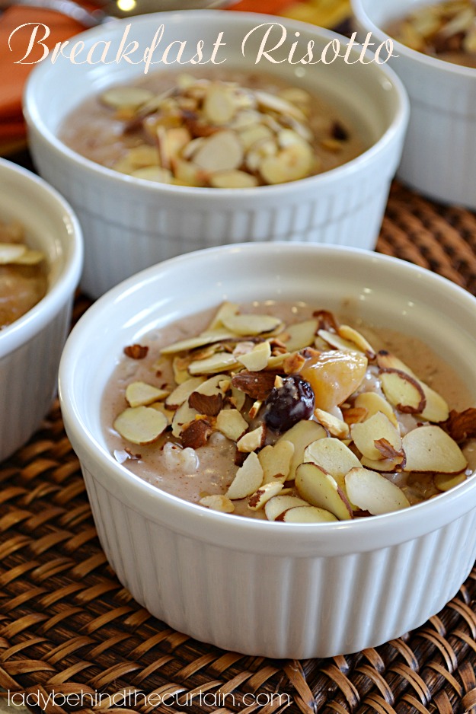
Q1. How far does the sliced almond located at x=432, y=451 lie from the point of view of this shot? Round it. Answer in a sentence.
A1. The sliced almond located at x=432, y=451 sits 0.31 m from the camera.

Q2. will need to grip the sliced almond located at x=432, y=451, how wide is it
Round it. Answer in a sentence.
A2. The width across the sliced almond located at x=432, y=451 works out to 0.01 m.

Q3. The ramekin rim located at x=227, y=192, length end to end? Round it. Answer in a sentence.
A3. The object referred to as the ramekin rim located at x=227, y=192 is roughly 0.10 m long.

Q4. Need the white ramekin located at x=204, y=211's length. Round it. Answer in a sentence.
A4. From one end to the other, the white ramekin located at x=204, y=211 is roughly 0.10 m.

